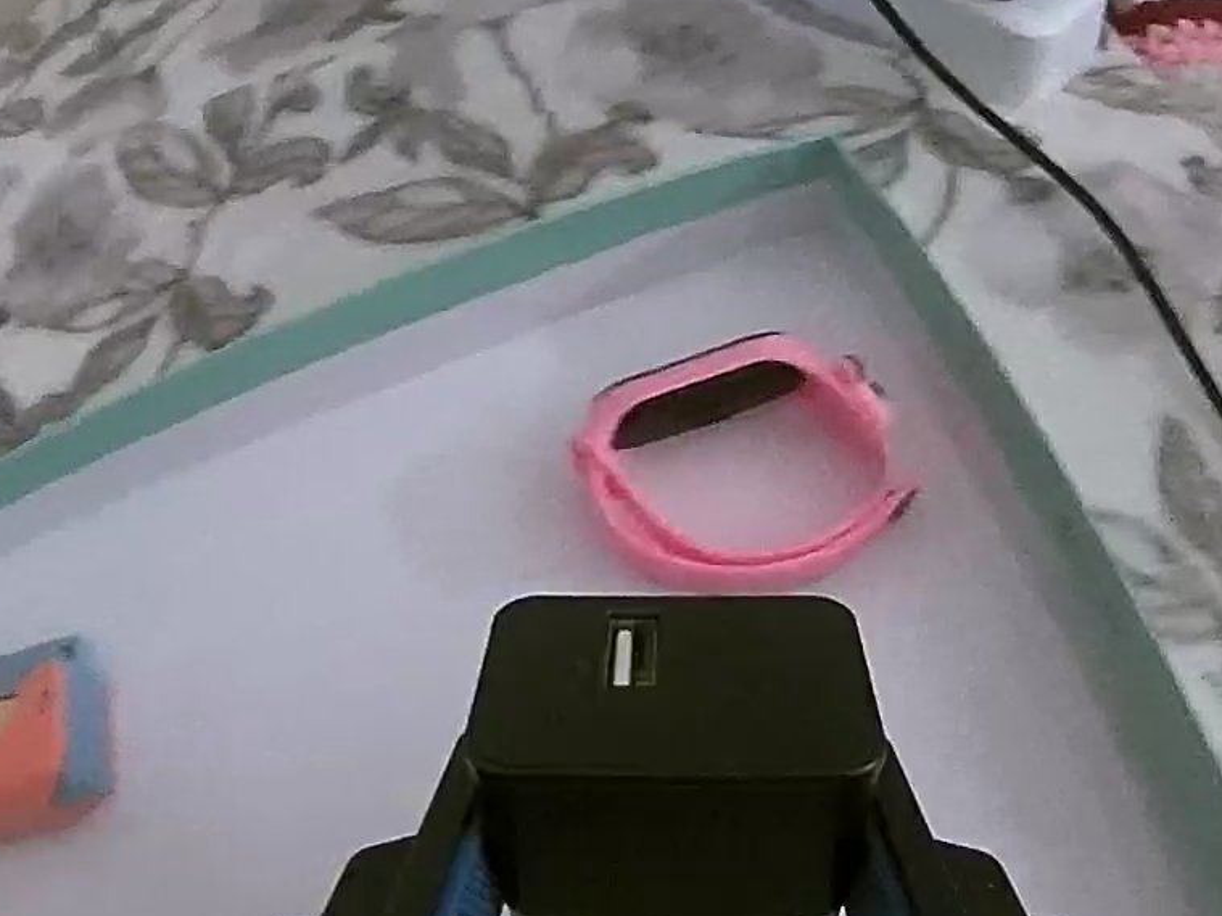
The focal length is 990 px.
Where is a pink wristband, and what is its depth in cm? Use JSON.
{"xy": [746, 374], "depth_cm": 19.9}
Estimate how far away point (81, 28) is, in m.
0.348
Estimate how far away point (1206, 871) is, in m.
0.152
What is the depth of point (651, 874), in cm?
10.3
